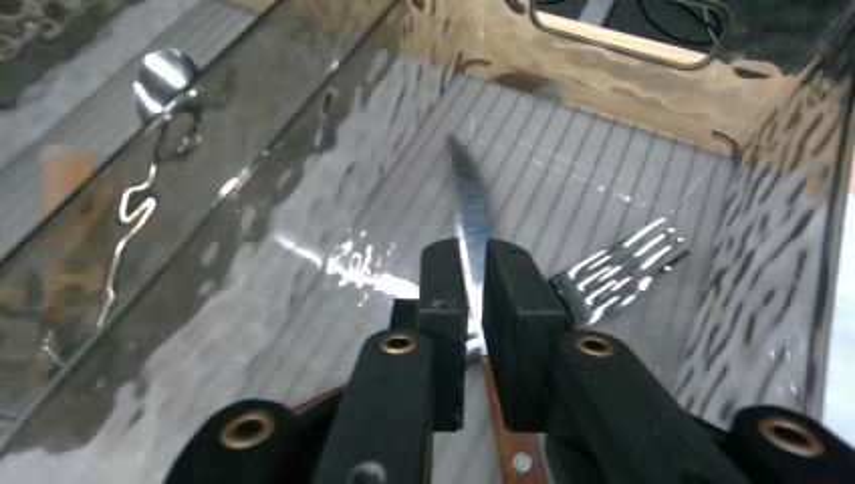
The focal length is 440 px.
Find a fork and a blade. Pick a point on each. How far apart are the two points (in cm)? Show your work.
Fork: pixel (603, 283), depth ~ 18.4 cm
Blade: pixel (472, 220), depth ~ 20.1 cm
Gap across the image ~ 6.0 cm
Depth gap = 20.1 - 18.4 = 1.7 cm
Total distance = sqrt(gap across the image**2 + depth gap**2) = sqrt(6.0**2 + 1.7**2) = 6.2 cm
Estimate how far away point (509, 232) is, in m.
0.199
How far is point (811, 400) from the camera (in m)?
0.093
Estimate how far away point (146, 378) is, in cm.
12.7
